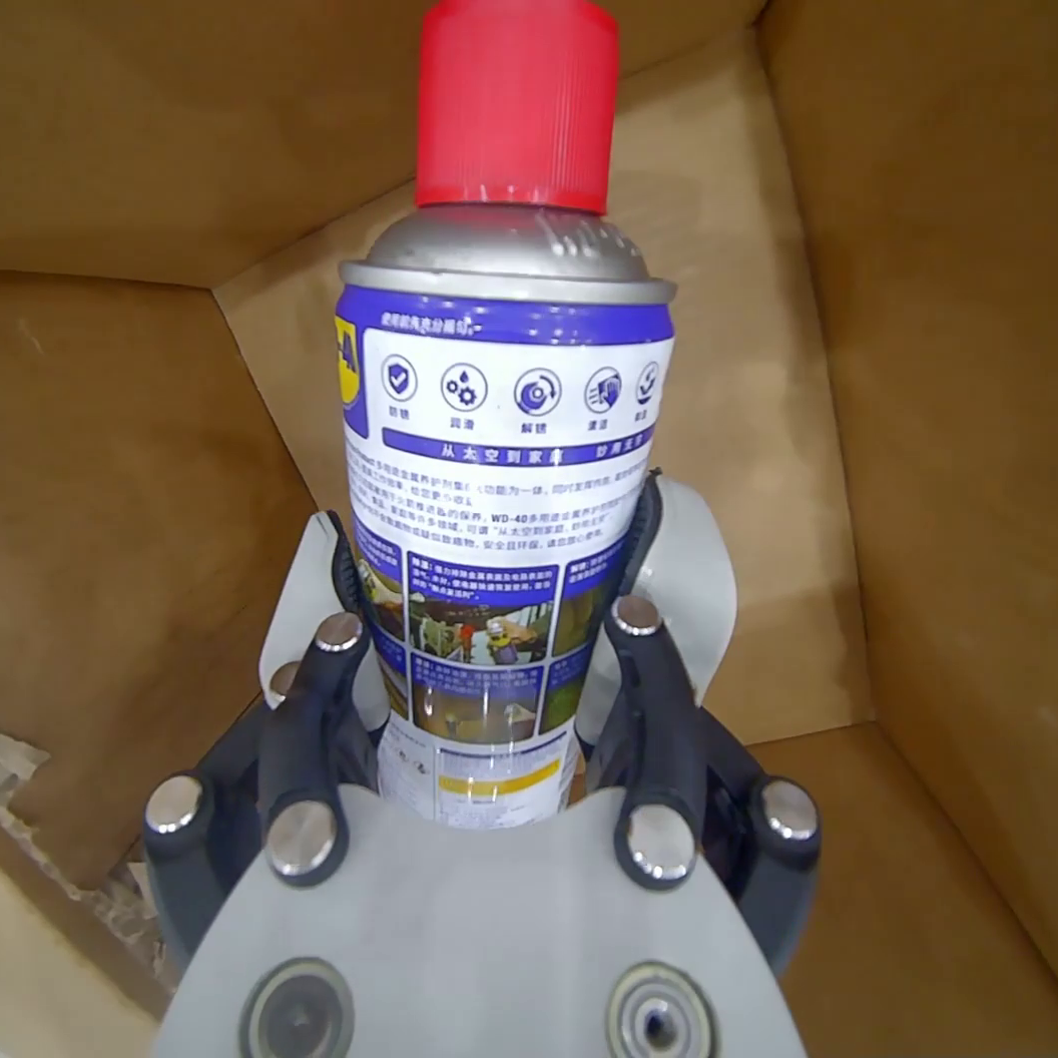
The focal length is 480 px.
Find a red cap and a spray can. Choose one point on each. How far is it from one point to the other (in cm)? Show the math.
Red cap: pixel (516, 78), depth ≈ 6.2 cm
Spray can: pixel (507, 336), depth ≈ 6.5 cm
Gap in the image plane ≈ 3.6 cm
Depth gap = 6.5 − 6.2 = 0.3 cm
Straight-line distance = √(gap in the image plane² + depth gap²) = √(3.6² + 0.3²) = 3.6 cm
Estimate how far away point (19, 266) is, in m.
0.115
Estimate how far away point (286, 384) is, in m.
0.200
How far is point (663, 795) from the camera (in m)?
0.062
